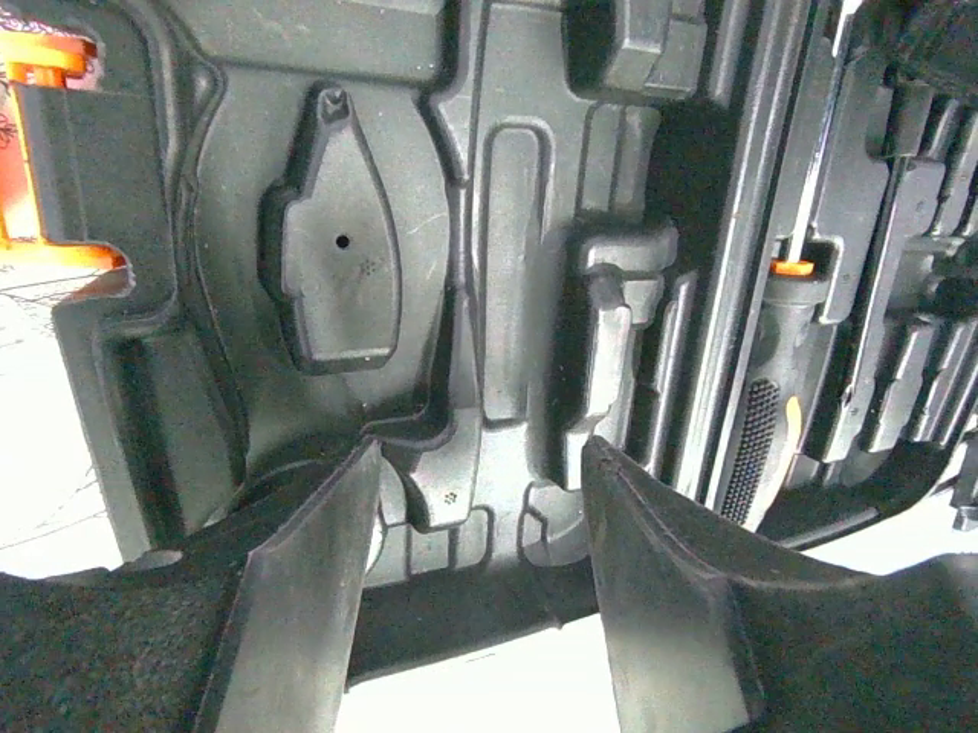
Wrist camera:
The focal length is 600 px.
Q: A pointer held at the orange latch at (35,60) should indicate the screwdriver at (769,423). Which way in the image does it aim horizontally, left or right?
A: right
Q: If the orange latch at (35,60) should be pushed away from the screwdriver at (769,423), do the fingers go on its left or right side in the camera image?
A: right
Q: A laser rangefinder at the camera fires one pulse that strikes both the orange latch at (35,60) and the screwdriver at (769,423). Does the reflection off the orange latch at (35,60) come back earlier?
A: yes
